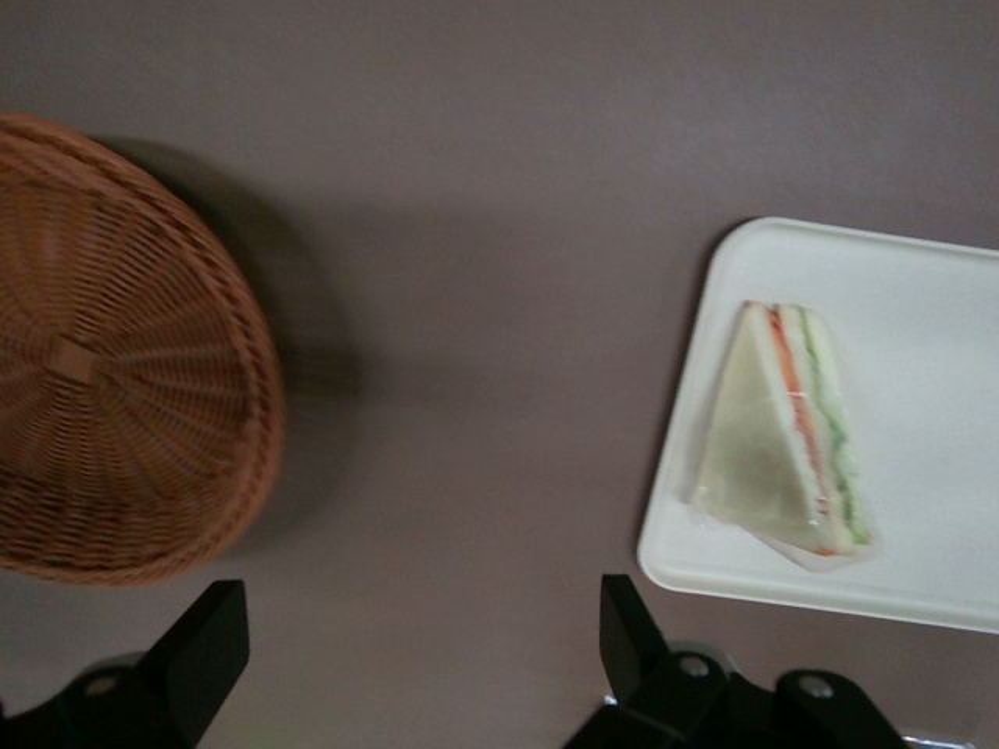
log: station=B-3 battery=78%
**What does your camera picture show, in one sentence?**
It shows an empty-looking wicker basket and a white tray with a wrapped sandwich on a greyish-brown surface, with my black gripper fingers at the bottom.

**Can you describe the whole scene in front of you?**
A round, reddish-brown wicker basket sits on the left of a plain greyish-brown surface, and a white tray holding a wrapped triangular sandwich is on the right. Both the basket and the tray are partly out of view. My two black gripper fingers show along the bottom edge.

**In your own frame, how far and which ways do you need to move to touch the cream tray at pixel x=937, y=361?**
290 millimetres to the right, 29 millimetres up and 226 millimetres forward to get there.

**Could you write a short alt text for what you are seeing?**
A wrapped sandwich on a white tray, across from a wicker basket.

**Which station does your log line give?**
Station B-3

